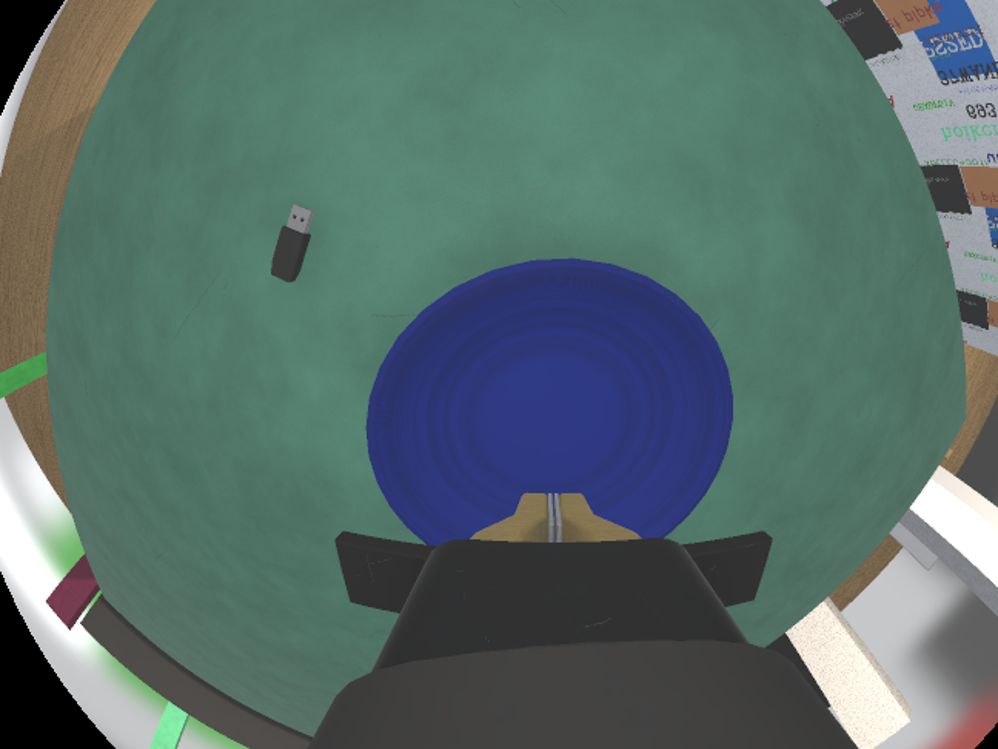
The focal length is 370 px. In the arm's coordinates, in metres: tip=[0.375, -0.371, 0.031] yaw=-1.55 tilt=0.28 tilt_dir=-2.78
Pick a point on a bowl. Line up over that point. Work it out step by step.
Bowl: pixel (550, 401)
Where the gripper would land: (535, 417)
Offset right in the image ≈ 0.007 m
Offset up in the image ≈ 0.010 m
Image right, in the arm's axes = (cos(yaw), sin(yaw)) = (cos(-1.55), sin(-1.55)) = (0.021, -1.000)
Image up, in the arm's axes = (-sin(yaw), cos(yaw)) = (1.000, 0.021)
Move = offset right × image right + offset up × image up = 0.007 × (0.021, -1.000) + 0.010 × (1.000, 0.021) = (0.010, -0.007) m
Target = tip + move = (0.375, -0.371) + (0.010, -0.007) = (0.385, -0.378) m
Length of the move = √(0.010² + (-0.007)²) = 0.012 m
Lined up before the move (within 0.02 m)? 0.012 < 0.02, so yes
